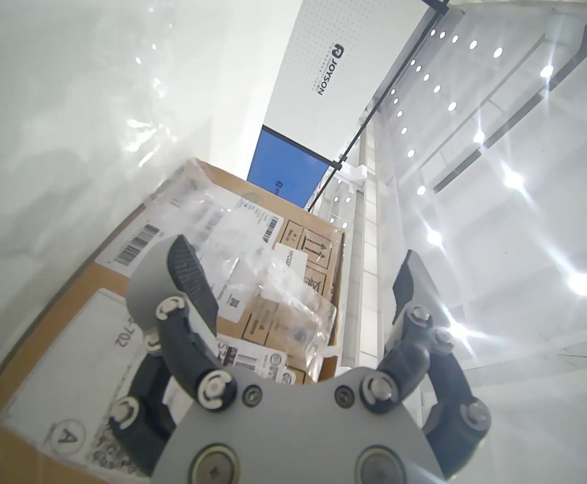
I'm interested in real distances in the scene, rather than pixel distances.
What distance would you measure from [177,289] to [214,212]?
9.7 cm

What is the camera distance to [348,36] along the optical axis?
1.611 m

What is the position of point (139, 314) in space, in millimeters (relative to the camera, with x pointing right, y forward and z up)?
(-60, 79, -27)

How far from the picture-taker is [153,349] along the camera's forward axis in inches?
3.00

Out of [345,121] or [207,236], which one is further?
[345,121]

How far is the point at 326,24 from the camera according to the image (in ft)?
5.214

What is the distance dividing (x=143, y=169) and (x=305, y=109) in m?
2.310

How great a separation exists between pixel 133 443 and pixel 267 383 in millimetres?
43

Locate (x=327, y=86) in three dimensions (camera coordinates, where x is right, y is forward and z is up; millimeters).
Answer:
(247, 1901, 1382)

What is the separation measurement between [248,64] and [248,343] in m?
0.256

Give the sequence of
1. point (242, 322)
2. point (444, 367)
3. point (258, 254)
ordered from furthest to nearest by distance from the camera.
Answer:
1. point (258, 254)
2. point (242, 322)
3. point (444, 367)

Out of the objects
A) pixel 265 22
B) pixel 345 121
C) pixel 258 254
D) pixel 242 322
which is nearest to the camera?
pixel 242 322

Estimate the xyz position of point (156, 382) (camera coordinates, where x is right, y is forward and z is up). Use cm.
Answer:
(-5.1, 7.5, -5.0)

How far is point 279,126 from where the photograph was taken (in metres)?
2.271

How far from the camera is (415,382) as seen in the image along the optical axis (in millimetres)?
66

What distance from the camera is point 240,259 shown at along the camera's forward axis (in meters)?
0.158

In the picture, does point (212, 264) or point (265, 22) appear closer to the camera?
point (212, 264)

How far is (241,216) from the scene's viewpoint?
0.175m

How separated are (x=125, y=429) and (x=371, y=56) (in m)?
2.302

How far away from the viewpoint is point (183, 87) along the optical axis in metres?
0.136

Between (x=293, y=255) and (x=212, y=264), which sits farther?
(x=293, y=255)

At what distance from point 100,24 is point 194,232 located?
11.2cm

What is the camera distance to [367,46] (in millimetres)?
1626
